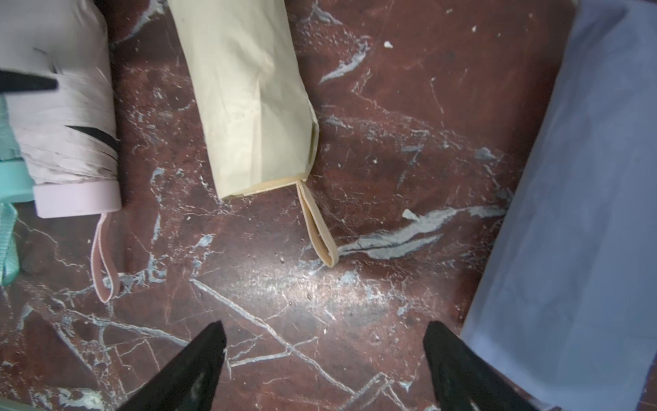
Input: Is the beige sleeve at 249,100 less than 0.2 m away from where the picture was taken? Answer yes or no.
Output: Yes
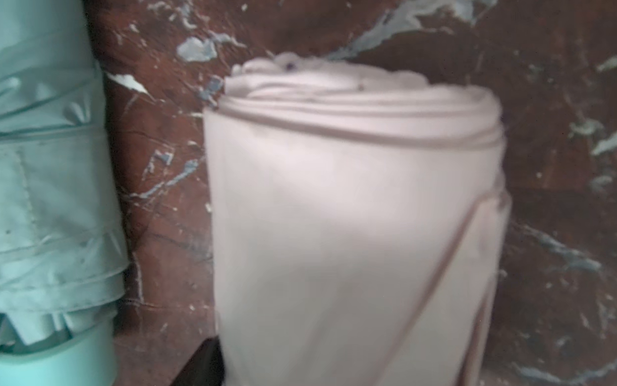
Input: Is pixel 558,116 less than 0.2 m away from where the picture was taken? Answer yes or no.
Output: Yes
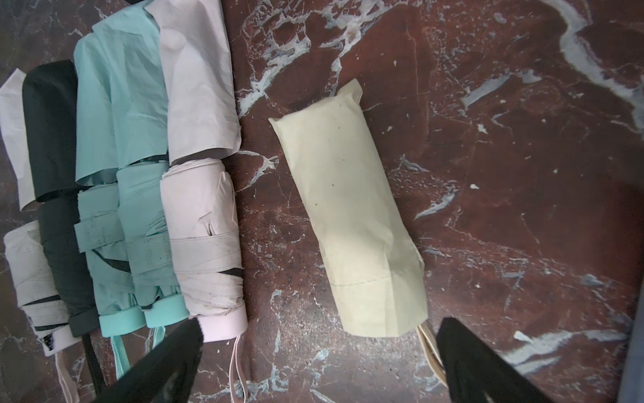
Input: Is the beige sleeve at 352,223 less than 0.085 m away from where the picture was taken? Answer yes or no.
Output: No
